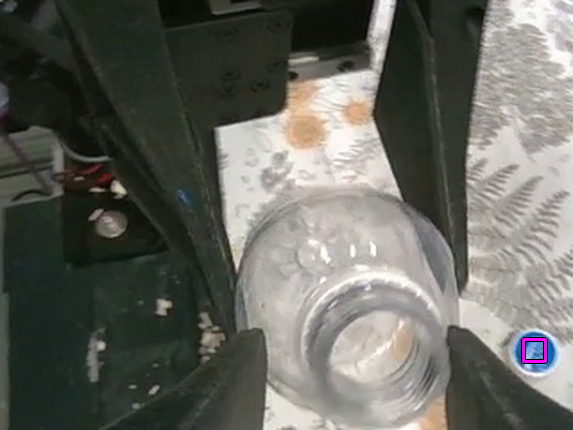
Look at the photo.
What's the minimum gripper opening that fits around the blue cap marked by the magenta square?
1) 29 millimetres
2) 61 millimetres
1)
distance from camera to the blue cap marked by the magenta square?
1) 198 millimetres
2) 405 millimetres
2)
